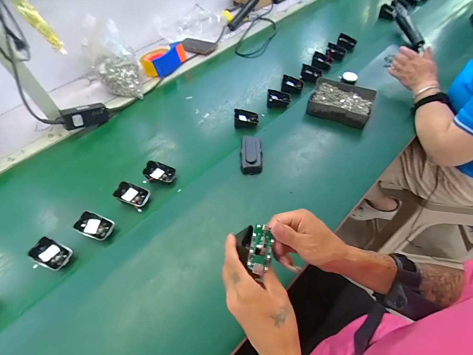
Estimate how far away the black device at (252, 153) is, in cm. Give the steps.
Opposite edges: (251, 136), (251, 174)
Actual span ≈ 9.2 cm
Span in the image = 174 − 136 = 38 px
Focal length ≈ 250 px
Distance from the camera = focal length × actual span ÷ span in the image = 250 × 9.2 ÷ 38 = 60.5 cm
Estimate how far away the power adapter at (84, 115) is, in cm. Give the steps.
Opposite edges: (62, 120), (109, 112)
Actual span ≈ 13.0 cm
Span in the image = √((109 − 62)² + (120 − 112)²) = 48 px
Distance from the camera = focal length × actual span ÷ span in the image = 250 × 13.0 ÷ 48 = 67.7 cm
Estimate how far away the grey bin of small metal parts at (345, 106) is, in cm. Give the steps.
Opposite edges: (311, 94), (371, 112)
Actual span ≈ 17.2 cm
Span in the image = √((371 − 311)² + (112 − 94)²) = 63 px
Distance from the camera = focal length × actual span ÷ span in the image = 250 × 17.2 ÷ 63 = 68.3 cm
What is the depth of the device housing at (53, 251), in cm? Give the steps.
Opposite edges: (32, 247), (67, 263)
Actual span ≈ 7.3 cm
Span in the image = √((67 − 32)² + (263 − 247)²) = 38 px
Distance from the camera = focal length × actual span ÷ span in the image = 250 × 7.3 ÷ 38 = 48.0 cm
